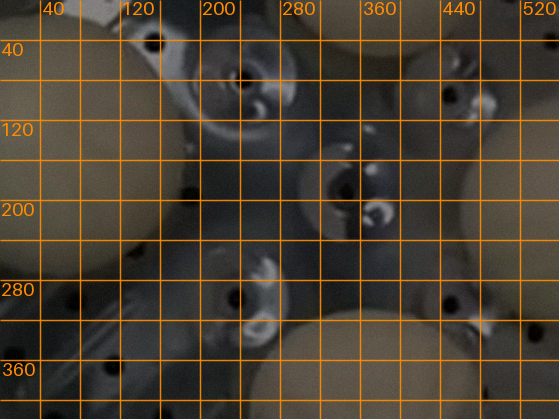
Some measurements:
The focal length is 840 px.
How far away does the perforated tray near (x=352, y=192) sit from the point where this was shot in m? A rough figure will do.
roughly 0.29 meters
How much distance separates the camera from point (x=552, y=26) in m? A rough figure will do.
roughly 0.30 meters
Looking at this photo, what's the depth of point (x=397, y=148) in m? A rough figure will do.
roughly 0.29 meters
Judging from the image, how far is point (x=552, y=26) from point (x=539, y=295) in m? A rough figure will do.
roughly 0.10 meters
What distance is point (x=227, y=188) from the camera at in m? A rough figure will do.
roughly 0.28 meters
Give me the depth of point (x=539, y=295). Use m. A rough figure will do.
roughly 0.26 meters
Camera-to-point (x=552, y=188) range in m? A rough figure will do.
roughly 0.26 meters
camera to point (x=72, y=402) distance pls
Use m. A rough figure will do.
roughly 0.26 meters
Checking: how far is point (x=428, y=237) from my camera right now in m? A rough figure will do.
roughly 0.29 meters
